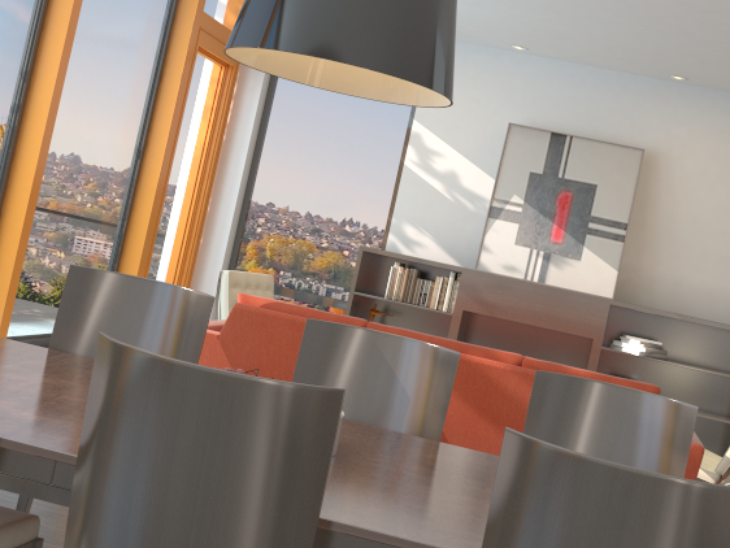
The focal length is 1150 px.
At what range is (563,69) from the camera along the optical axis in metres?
10.1

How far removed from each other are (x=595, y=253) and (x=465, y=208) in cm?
126

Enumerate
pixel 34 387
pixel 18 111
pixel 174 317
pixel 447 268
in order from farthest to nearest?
pixel 447 268 > pixel 18 111 > pixel 174 317 > pixel 34 387

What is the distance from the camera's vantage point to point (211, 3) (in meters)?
9.79

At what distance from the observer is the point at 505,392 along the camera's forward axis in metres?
5.33

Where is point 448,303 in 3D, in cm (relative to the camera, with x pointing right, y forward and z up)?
(70, 964, -24)

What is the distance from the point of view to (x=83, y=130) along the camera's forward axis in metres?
8.31

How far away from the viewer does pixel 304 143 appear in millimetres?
10629

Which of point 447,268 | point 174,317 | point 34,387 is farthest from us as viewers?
point 447,268

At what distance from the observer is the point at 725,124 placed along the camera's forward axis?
9.79 m

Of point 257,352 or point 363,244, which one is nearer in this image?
point 257,352

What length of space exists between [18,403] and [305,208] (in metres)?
8.01

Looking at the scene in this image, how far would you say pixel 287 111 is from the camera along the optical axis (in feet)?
35.0

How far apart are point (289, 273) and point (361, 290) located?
916mm

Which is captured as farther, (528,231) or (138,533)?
(528,231)

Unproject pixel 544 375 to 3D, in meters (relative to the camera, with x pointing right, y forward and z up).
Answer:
(0.53, 3.35, -0.30)

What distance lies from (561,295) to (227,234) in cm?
312

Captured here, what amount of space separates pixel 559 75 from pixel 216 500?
8.58m

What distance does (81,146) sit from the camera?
833cm

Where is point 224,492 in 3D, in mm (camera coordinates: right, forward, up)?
(-240, 2022, -375)

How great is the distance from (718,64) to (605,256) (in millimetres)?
1889

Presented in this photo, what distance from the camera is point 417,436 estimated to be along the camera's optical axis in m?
3.32

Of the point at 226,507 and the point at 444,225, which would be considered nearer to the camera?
the point at 226,507
